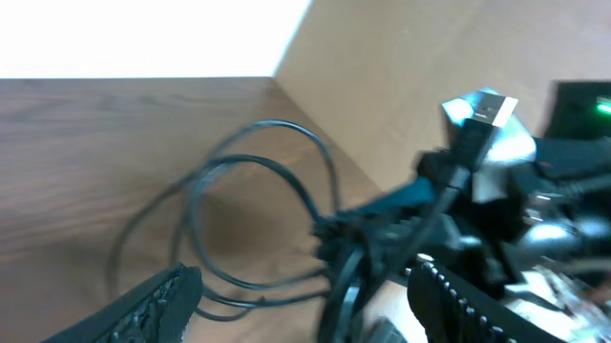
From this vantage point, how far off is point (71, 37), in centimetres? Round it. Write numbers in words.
fifty-six centimetres
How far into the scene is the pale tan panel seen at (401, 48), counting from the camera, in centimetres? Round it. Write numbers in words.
eighty-one centimetres
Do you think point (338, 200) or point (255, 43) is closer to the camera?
point (338, 200)
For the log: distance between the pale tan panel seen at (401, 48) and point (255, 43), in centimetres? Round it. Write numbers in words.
forty-one centimetres
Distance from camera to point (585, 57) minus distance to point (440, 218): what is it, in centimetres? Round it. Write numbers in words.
forty-four centimetres
